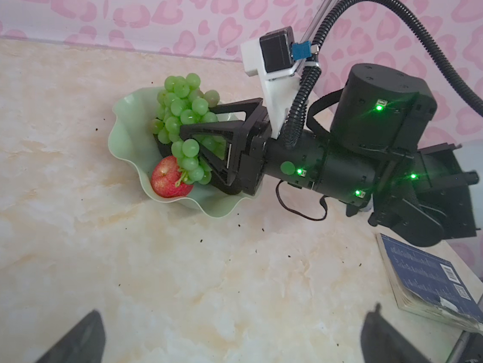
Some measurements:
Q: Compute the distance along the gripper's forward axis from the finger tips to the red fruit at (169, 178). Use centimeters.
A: 25.5 cm
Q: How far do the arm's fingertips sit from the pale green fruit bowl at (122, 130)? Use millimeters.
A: 331 mm
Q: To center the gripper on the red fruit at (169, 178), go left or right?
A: left
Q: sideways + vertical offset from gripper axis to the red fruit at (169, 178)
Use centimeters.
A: left by 7.4 cm / down by 9.0 cm
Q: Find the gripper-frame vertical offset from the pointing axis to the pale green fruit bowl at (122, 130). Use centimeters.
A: down by 4.6 cm
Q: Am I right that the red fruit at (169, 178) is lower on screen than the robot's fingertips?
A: no
